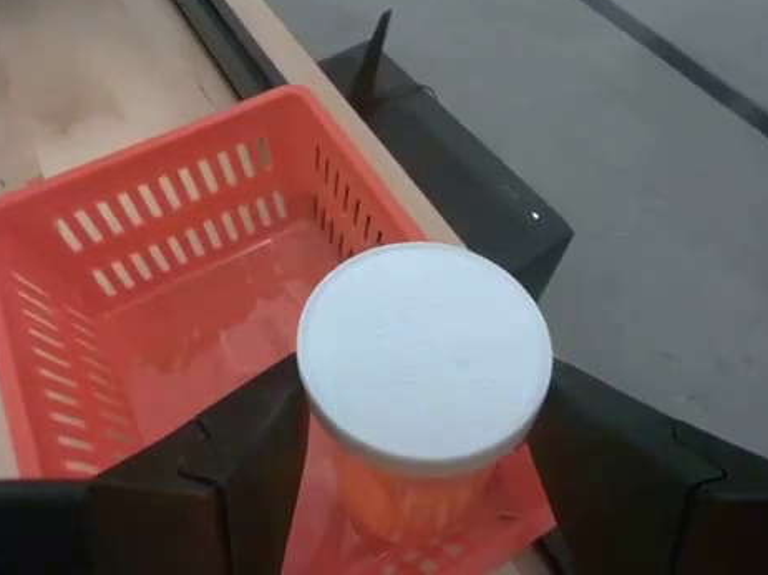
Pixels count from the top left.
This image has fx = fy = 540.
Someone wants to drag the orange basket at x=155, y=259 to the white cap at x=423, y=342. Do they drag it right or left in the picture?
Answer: right
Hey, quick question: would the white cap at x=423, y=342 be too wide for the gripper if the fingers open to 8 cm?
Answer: no
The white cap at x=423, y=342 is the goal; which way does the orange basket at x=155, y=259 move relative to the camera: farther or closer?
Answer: closer
